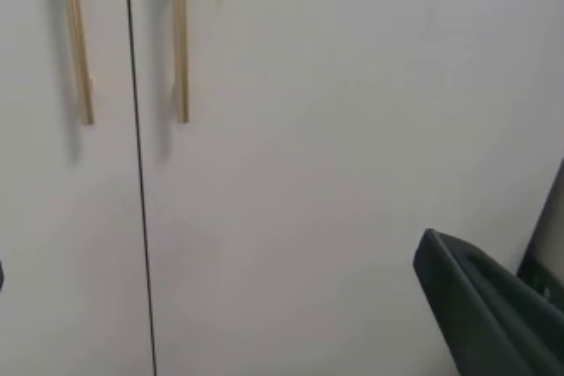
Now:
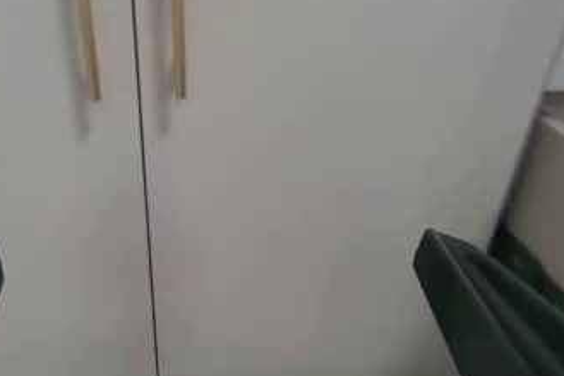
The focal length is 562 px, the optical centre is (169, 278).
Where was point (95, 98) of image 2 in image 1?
[87, 121]
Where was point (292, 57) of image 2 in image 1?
[305, 75]
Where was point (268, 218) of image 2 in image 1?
[277, 247]
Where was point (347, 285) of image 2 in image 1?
[361, 316]
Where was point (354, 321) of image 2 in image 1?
[368, 353]
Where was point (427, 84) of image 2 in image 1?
[454, 104]
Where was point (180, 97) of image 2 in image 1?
[183, 121]
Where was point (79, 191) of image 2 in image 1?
[72, 218]
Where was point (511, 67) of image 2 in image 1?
[547, 86]
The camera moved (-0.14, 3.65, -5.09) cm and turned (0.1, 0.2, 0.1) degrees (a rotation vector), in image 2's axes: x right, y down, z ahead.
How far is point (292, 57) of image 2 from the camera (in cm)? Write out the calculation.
Match in image 1: (305, 75)
Lens distortion: small
With the camera's turn undone = (305, 75) rotated by (-0.1, -0.2, -0.1) degrees = (302, 76)
Disparity in y = 76 - 57 = 19 px
Pixels from centre = 76 - 278 = -202 px
Depth = (focal length × move down - pixels from centre × move ahead) / disparity = (562 × 3.65 - (-202) × (-5.09)) / 19 = (2051.3 - 1028.18) / 19 = 1023.12 / 19 = 53.8 cm
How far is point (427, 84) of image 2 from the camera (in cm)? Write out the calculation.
Match in image 1: (454, 104)
Lens distortion: small
With the camera's turn undone = (454, 104) rotated by (-0.1, -0.2, -0.1) degrees = (451, 105)
Disparity in x = 451 - 427 = 24 px
Pixels from centre = 451 - 169 = 282 px
Depth = (focal length × move right - pixels from centre × move ahead) / disparity = (562 × (-0.14) - 282 × (-5.09)) / 24 = (-78.68 - (-1435.38)) / 24 = 1356.7 / 24 = 56.5 cm
